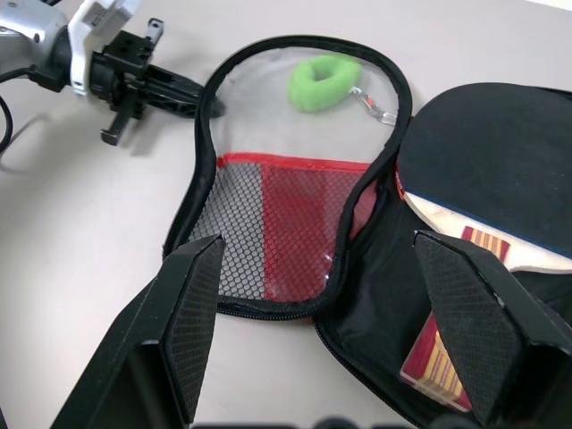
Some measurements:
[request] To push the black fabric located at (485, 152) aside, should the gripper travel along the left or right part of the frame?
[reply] right
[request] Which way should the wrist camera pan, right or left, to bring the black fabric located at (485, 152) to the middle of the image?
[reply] right
